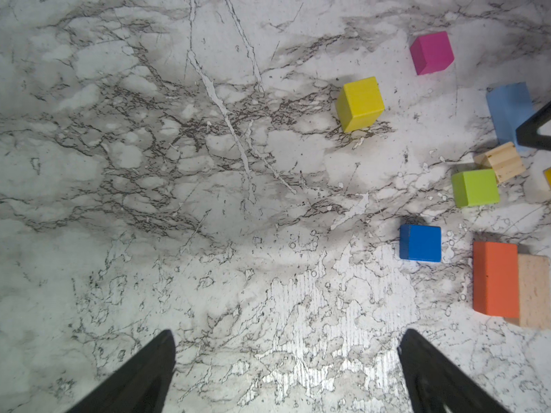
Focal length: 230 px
Estimate the camera's range to the spot at x=35, y=318. Reply in plain English.
=> That's 20.8 cm.
Length of the straight line joining the spot at x=129, y=142 and the spot at x=292, y=257? Reply in plain English.
=> My estimate is 18.4 cm.
Give the depth of the spot at x=194, y=23 relative to the camera. Reply in plain English.
=> About 24.2 cm from the camera.
The spot at x=235, y=99 is how far from the camera? Reply in plain English.
=> Looks like 23.2 cm.
